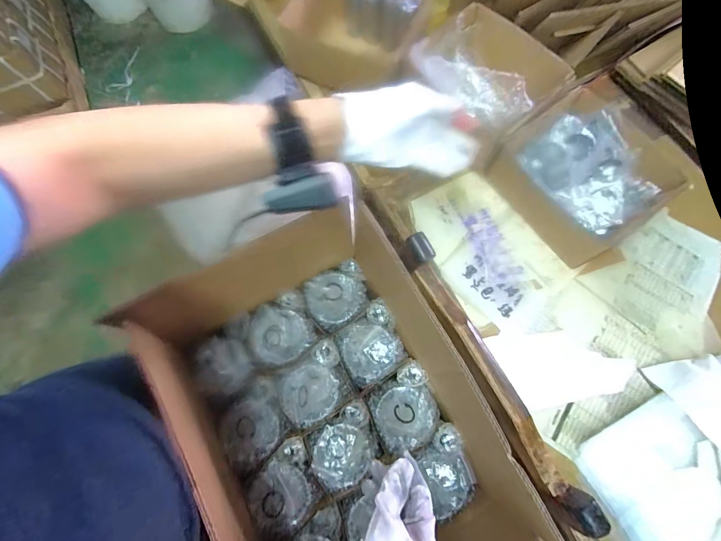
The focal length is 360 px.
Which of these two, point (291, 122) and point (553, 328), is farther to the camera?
point (553, 328)

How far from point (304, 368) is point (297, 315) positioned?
93mm

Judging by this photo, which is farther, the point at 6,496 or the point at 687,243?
the point at 687,243

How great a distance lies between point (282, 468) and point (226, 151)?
19.44 inches

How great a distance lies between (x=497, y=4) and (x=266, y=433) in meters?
0.752

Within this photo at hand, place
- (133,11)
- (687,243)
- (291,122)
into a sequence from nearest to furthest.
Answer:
(291,122), (687,243), (133,11)

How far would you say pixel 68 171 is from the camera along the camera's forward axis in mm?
251

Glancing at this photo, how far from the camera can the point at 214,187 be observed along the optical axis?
12.85 inches

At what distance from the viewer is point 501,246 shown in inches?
20.93

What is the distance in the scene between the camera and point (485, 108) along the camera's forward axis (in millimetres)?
502

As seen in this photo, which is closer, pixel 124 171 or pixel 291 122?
pixel 124 171

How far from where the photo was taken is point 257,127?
31.1 cm

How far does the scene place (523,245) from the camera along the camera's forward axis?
53.0cm

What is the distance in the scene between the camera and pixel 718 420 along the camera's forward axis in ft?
1.393

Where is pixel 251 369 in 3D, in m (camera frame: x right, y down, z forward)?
(-0.185, 0.169, 0.604)

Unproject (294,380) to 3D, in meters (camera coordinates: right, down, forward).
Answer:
(-0.113, 0.187, 0.608)

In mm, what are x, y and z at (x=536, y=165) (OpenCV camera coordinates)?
(257, -153, 521)

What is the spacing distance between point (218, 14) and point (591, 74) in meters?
1.725

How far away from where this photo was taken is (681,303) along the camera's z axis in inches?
20.09

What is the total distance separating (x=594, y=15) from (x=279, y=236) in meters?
0.566

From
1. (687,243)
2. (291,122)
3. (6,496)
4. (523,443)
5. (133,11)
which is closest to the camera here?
(6,496)

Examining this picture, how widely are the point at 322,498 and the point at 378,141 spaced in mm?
537

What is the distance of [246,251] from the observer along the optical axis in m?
0.594
